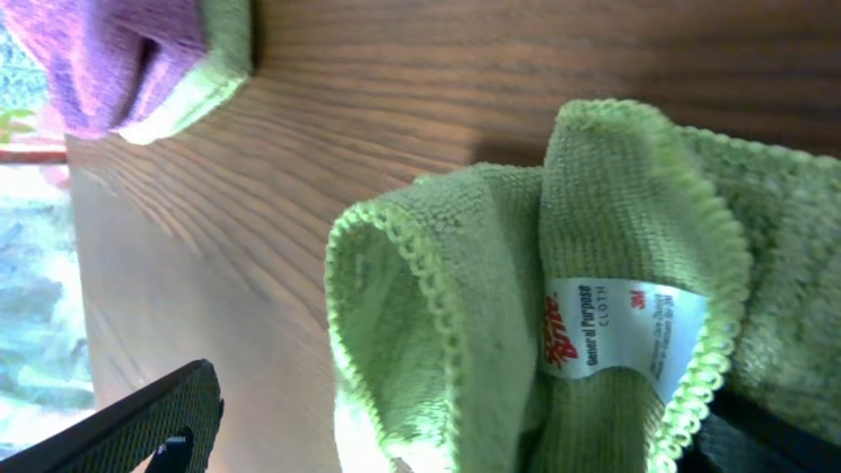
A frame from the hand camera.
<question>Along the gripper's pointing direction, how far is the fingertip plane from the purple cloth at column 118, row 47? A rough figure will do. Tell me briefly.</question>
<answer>It's 14 cm.</answer>
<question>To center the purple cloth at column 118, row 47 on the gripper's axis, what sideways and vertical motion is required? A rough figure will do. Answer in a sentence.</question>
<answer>It's 14 cm left and 7 cm up in the gripper's frame.</answer>
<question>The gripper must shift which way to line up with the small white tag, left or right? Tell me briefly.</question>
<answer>Hmm, right.</answer>
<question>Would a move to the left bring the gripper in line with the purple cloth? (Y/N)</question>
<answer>Y</answer>
